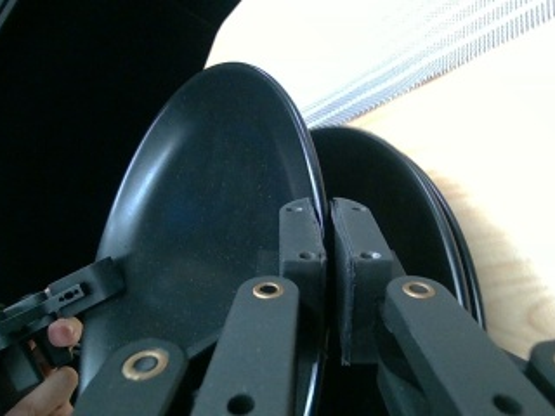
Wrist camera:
Query: If I'm looking through this camera, how far away is the plate at (210, 200)? Round it.
Result: The camera is separated from the plate at (210, 200) by 0.20 meters.
Query: What's the camera's distance to the spot at (54, 293)? Round it.
Result: In this image, the depth of the spot at (54, 293) is roughly 0.23 meters.
Query: The spot at (380, 333) from the plate at (210, 200), distance? Round it.
Result: The plate at (210, 200) lies at a distance from the spot at (380, 333) of about 0.14 meters.
Query: Please give distance of the spot at (498, 181) from the spot at (70, 125). Round it.
Result: Taking depth into account, the spot at (498, 181) and the spot at (70, 125) are 1.17 meters apart.
Query: Does the spot at (380, 333) lie beyond 0.1 meters of the camera? (yes/no)
Result: No
Query: Please determine how far apart the spot at (531, 188) and the spot at (54, 293) are. Round it.
Result: Straight-line distance, the spot at (531, 188) to the spot at (54, 293): 0.25 meters.
Query: Depth to the spot at (531, 188), please. Round it.
Result: In this image, the depth of the spot at (531, 188) is roughly 0.13 meters.
